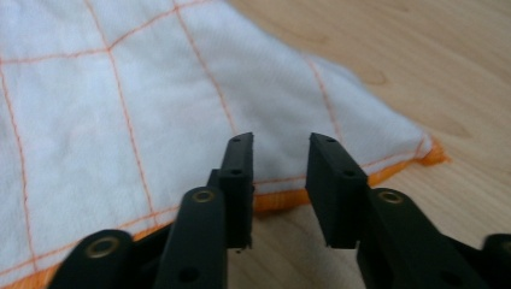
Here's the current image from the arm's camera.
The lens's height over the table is 12 centimetres.
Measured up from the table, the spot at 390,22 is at 0 centimetres.
